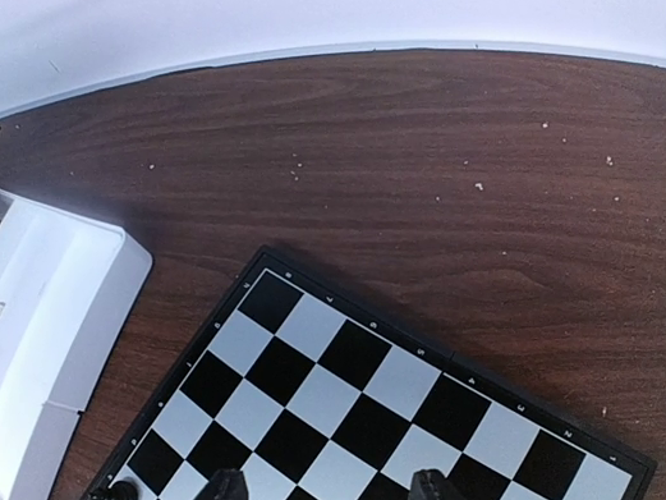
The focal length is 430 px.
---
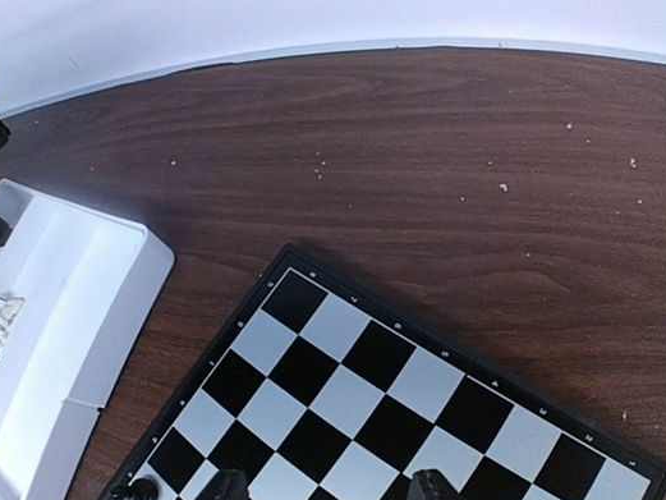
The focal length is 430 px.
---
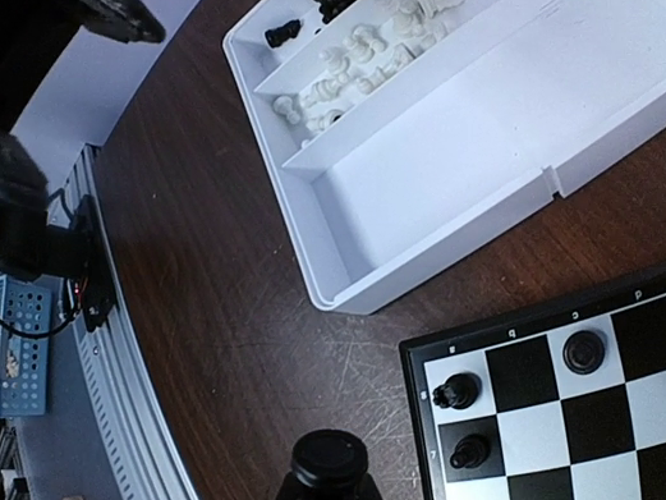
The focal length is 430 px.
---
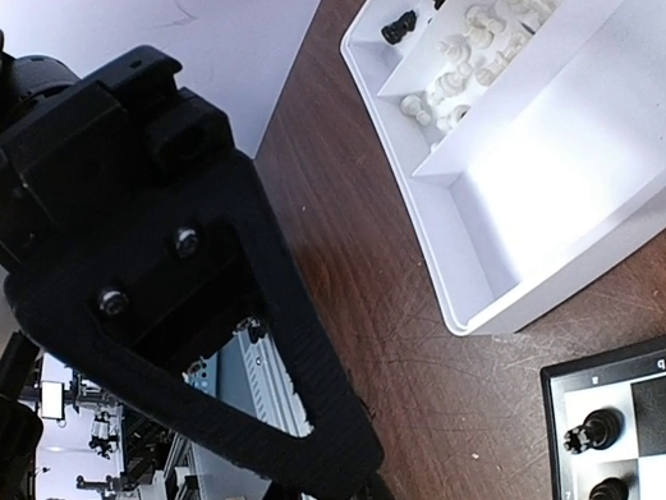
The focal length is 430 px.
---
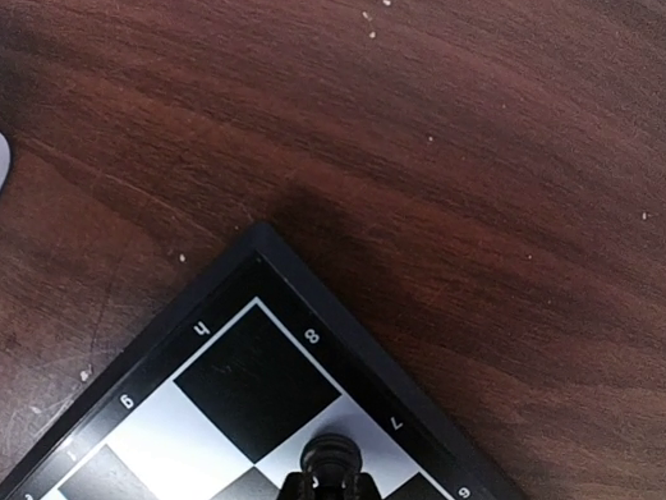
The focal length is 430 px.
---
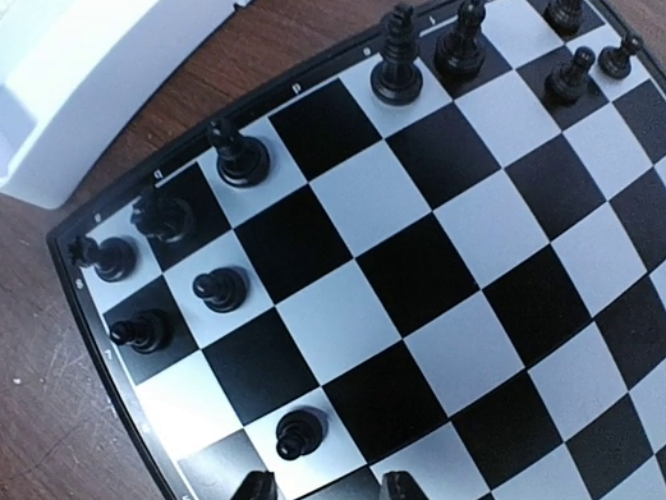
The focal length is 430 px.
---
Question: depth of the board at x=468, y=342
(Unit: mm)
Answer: Somewhere near 139 millimetres.

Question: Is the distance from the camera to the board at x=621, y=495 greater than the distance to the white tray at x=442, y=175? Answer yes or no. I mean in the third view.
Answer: no

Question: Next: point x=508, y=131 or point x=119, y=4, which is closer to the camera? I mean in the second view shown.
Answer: Point x=508, y=131 sits closer.

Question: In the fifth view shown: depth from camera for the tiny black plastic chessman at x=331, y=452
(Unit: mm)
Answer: 101 millimetres, roughly.

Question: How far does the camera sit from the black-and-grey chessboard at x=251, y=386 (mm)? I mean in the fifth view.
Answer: It's 105 millimetres away.

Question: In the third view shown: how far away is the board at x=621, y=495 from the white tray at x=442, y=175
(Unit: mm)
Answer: Looks like 194 millimetres.

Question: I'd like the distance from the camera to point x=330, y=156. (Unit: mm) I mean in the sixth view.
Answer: Approximately 153 millimetres.

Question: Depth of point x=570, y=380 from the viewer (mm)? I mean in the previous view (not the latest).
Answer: About 122 millimetres from the camera.

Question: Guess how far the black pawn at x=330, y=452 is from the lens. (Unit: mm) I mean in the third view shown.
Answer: I'd say 80 millimetres.

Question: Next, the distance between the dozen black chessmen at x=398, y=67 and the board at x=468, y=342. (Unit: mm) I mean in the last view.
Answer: They're about 96 millimetres apart.

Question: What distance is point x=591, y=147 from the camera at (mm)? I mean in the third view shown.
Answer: 164 millimetres or so.

